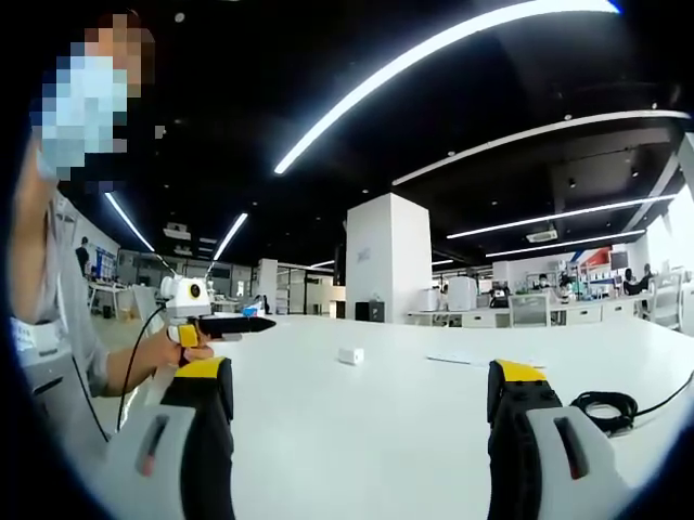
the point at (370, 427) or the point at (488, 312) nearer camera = The point at (370, 427)
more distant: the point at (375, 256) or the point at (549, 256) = The point at (549, 256)
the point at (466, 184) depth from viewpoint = 325 centimeters
